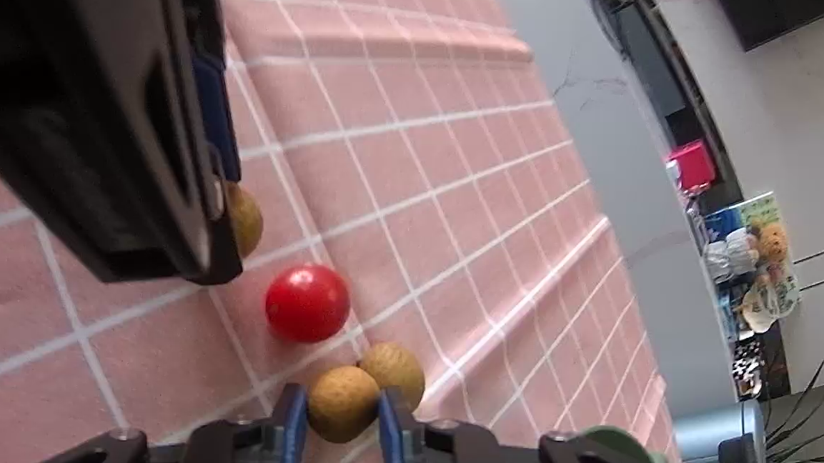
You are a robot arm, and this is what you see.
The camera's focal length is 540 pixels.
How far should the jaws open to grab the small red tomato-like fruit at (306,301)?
2.8cm
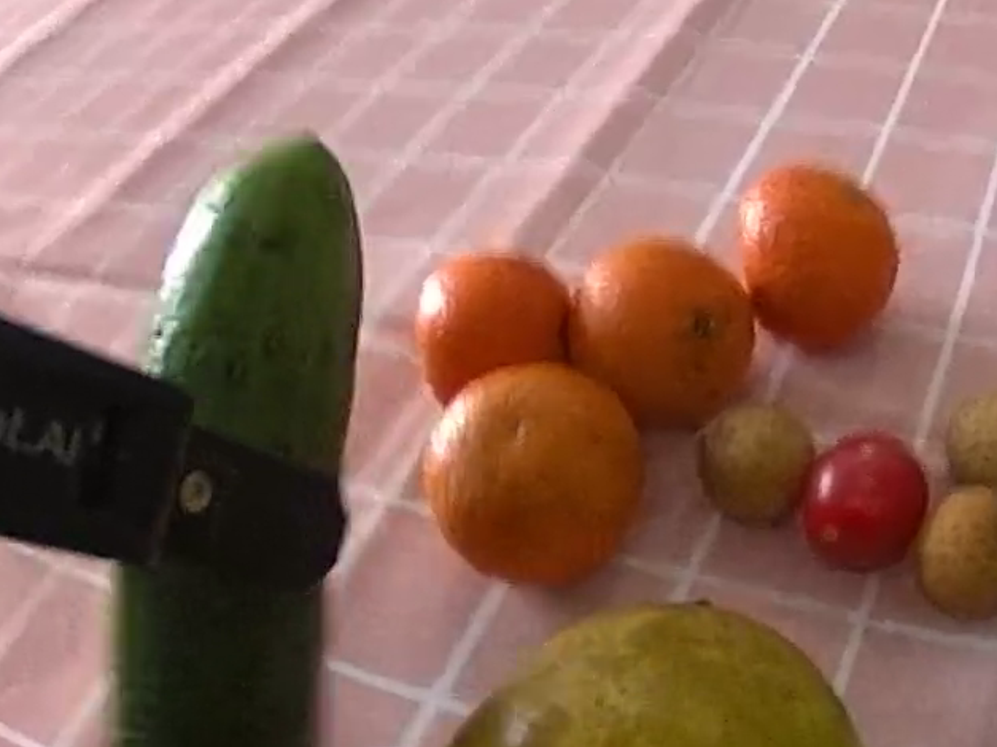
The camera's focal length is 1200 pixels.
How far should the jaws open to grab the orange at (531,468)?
4.6cm
